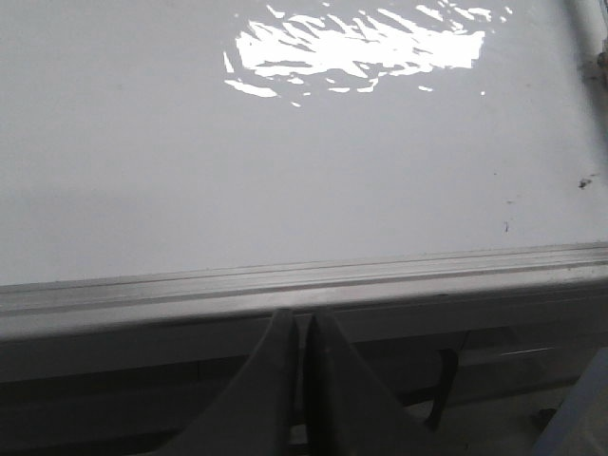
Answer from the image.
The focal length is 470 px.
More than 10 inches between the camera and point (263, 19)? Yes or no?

no

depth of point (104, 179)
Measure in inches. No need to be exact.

8

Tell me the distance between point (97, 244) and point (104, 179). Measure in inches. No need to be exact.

1

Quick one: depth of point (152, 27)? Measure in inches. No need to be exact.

8

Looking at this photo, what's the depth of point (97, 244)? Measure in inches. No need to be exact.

7

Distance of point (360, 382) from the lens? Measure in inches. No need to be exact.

3

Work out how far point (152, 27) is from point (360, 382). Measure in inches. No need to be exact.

7

